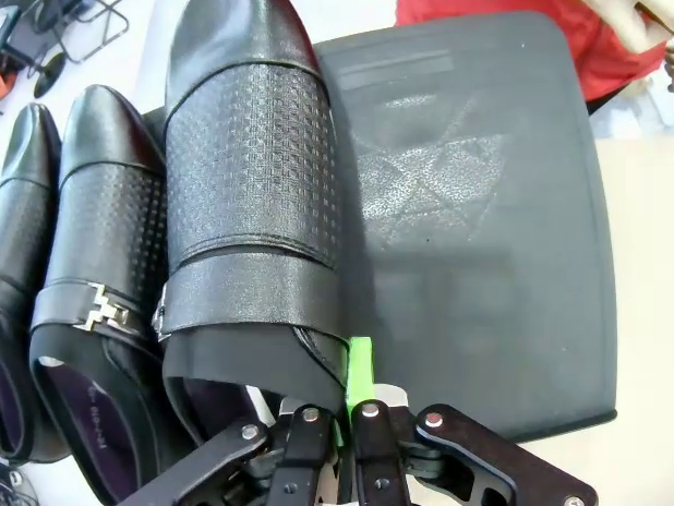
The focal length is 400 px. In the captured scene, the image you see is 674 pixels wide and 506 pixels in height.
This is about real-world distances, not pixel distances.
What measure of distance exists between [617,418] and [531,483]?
253 mm

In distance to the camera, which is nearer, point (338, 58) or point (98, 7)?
point (338, 58)

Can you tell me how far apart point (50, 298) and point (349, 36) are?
8.58 inches

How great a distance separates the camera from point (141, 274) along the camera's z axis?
0.187 meters

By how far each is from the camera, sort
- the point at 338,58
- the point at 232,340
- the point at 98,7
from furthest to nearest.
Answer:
the point at 98,7
the point at 338,58
the point at 232,340

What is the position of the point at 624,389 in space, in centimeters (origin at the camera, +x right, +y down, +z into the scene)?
(22.2, 10.6, 23.5)

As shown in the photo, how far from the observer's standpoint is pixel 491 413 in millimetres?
204

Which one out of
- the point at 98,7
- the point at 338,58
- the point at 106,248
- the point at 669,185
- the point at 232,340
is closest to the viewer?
the point at 232,340

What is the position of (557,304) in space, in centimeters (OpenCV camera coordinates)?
(12.2, 2.8, 19.4)

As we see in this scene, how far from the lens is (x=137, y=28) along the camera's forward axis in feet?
6.045

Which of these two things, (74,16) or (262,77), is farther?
(74,16)

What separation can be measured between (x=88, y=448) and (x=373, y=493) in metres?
0.205

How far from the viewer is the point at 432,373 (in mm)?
212

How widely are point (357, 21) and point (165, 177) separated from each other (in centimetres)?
162.6

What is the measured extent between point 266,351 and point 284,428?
0.023 m

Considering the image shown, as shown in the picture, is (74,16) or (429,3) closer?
(429,3)

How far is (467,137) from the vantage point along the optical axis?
0.649 feet

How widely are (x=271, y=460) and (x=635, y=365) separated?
0.953ft

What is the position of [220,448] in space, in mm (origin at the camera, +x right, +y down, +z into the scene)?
(-29, 49, 89)

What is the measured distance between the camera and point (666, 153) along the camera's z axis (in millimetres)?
254

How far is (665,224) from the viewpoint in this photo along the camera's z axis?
0.246 m

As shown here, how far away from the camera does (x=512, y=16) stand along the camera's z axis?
183 mm

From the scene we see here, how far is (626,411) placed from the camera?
23.1 centimetres
